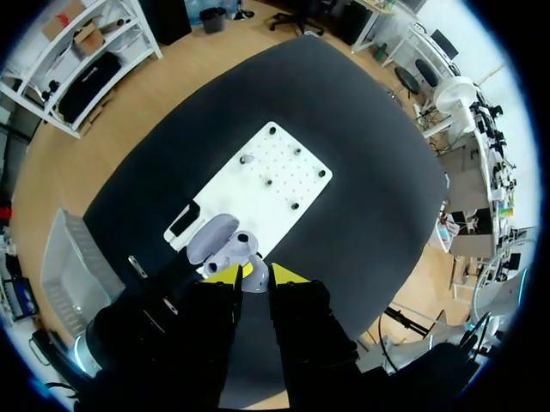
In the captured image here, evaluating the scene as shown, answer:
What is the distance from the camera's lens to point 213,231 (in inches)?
5.00

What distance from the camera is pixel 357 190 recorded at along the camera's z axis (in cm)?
33.3

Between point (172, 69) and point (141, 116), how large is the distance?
20.25 inches

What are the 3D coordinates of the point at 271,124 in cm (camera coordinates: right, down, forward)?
(1.6, -14.5, 32.9)

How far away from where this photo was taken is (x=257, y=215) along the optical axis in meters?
0.307

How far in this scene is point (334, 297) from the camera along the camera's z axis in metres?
0.306

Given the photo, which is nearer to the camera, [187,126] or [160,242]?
[160,242]

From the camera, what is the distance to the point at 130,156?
0.308m

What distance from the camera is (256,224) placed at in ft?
1.000

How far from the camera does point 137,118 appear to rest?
106.6cm

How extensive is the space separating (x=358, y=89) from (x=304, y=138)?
0.812ft

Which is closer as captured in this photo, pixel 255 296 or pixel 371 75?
pixel 255 296

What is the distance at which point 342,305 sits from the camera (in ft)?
0.999

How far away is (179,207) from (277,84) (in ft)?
1.084

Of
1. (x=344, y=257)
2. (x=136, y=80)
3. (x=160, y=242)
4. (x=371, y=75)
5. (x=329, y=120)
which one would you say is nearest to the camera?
(x=160, y=242)

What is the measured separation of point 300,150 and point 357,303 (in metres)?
0.340

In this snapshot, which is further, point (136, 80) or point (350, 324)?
point (136, 80)

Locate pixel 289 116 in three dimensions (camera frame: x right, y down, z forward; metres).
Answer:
(0.053, -0.171, 0.339)

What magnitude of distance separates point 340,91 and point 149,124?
4.193 ft

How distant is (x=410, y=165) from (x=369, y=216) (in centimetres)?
21.1

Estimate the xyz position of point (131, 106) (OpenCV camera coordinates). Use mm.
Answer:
(-1092, -781, 1073)

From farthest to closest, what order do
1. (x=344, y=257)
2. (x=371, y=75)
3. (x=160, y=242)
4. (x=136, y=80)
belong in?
(x=371, y=75) → (x=136, y=80) → (x=344, y=257) → (x=160, y=242)

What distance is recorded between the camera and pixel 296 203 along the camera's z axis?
303 millimetres
